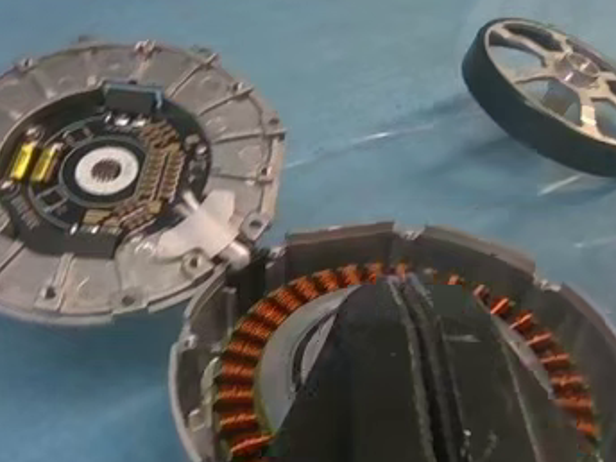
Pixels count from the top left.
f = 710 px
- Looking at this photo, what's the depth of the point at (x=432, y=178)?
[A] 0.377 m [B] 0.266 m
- [B] 0.266 m
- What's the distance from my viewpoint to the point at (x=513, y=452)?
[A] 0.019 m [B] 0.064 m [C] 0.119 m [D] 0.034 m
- [B] 0.064 m
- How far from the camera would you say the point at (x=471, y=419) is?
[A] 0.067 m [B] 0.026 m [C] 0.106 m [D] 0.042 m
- [A] 0.067 m
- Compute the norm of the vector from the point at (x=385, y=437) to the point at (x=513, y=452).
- 0.012 m
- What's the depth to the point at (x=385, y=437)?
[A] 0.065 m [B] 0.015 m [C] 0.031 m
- [A] 0.065 m
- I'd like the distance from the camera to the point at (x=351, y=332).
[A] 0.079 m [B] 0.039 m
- [A] 0.079 m
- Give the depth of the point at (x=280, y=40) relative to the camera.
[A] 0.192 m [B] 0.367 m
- [B] 0.367 m
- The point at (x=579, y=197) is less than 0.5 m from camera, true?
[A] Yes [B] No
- [A] Yes
